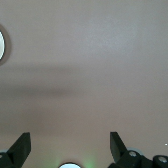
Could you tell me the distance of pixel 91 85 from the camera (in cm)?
58.8

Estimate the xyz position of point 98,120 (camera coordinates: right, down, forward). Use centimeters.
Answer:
(6.6, 16.5, 61.8)

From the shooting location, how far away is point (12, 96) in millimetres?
589

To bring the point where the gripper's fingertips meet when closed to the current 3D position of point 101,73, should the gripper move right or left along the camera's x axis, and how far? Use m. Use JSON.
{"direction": "right", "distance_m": 0.089}

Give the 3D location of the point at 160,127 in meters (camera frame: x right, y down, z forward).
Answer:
(0.352, 0.200, 0.632)

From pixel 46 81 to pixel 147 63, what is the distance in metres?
0.435

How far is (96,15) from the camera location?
0.532 metres

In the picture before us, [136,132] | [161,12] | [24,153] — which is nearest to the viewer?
[24,153]

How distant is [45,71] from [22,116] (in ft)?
0.771

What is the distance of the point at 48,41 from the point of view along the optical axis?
54.8 centimetres

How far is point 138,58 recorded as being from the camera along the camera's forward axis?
0.570 m

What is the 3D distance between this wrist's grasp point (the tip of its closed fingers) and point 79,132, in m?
0.492

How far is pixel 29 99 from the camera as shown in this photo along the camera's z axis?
0.592m

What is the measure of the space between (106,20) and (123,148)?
0.524 meters

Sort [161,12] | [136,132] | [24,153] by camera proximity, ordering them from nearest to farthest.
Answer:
1. [24,153]
2. [161,12]
3. [136,132]

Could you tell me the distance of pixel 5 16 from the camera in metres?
0.524

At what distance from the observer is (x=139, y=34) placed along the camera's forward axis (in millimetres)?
551

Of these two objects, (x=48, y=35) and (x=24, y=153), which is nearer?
(x=24, y=153)

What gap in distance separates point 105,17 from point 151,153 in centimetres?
65.9

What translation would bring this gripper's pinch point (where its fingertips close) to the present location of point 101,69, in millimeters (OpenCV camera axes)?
(89, -120, 412)

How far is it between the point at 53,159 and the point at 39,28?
1.994 feet

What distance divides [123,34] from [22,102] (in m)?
0.515

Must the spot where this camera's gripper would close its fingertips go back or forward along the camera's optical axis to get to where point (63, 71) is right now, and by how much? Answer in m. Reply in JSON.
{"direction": "forward", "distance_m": 0.410}

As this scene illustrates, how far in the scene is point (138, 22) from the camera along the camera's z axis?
0.541m

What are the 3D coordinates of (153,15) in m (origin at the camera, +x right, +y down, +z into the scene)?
(0.274, -0.271, 0.537)

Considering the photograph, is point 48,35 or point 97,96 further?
point 97,96

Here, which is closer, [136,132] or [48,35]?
[48,35]
